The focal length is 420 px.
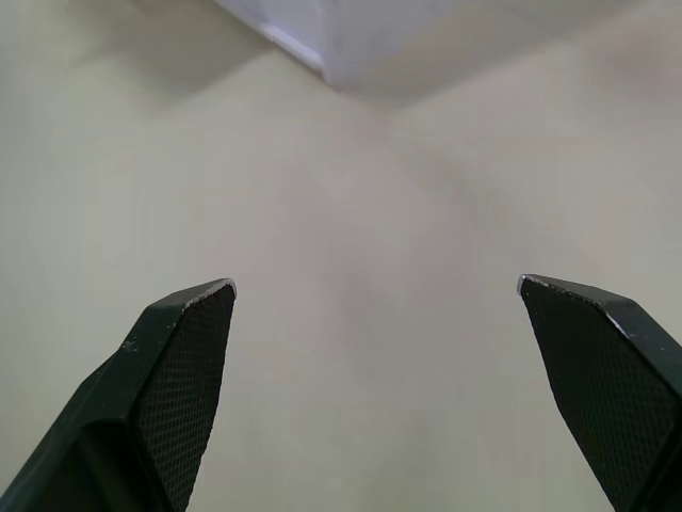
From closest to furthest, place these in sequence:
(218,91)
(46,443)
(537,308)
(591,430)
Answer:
(46,443) < (591,430) < (537,308) < (218,91)

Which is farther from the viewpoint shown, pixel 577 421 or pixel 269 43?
pixel 269 43

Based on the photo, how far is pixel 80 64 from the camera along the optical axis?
28.3cm

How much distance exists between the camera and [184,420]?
0.227 feet

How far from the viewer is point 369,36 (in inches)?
9.61

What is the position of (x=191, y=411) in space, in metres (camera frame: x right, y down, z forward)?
(-0.026, 0.028, 0.072)

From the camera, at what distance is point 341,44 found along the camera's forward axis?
0.23m

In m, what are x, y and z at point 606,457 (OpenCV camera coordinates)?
(0.045, 0.035, 0.070)

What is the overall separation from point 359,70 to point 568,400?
22.9cm

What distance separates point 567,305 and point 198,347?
0.235 feet

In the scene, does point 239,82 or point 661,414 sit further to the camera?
point 239,82

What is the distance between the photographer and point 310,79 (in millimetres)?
262

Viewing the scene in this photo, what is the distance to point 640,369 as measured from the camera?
0.06 metres

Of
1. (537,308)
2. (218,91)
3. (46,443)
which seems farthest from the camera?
(218,91)

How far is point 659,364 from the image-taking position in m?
0.06

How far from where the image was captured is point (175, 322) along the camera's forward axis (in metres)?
0.07

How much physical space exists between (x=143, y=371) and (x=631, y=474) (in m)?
0.08

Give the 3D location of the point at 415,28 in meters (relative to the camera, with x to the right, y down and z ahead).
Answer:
(0.047, -0.144, 0.266)

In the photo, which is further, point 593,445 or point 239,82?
point 239,82

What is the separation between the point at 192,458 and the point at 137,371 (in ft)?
0.07

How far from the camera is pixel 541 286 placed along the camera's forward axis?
93mm
